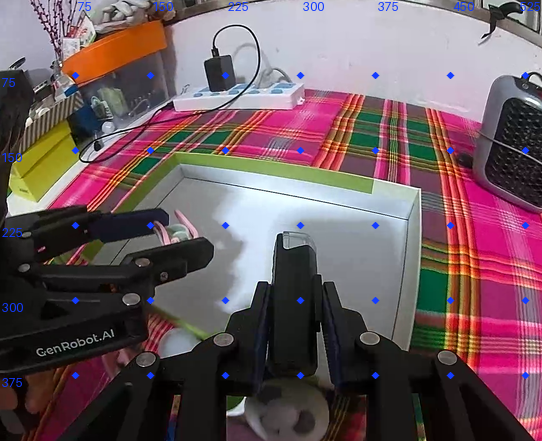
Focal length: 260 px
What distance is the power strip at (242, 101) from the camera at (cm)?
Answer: 40.7 centimeters.
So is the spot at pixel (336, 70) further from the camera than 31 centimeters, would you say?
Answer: Yep.
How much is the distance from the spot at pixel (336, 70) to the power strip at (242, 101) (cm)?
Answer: 18.6 centimeters.
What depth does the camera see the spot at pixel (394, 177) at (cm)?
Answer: 24.0 centimeters.
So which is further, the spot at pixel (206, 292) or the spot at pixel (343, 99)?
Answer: The spot at pixel (343, 99).
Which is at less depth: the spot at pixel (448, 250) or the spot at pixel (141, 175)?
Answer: The spot at pixel (448, 250).
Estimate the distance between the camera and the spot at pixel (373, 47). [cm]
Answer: 35.0 centimeters.
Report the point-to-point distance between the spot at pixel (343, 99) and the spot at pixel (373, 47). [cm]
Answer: 11.8 centimeters.
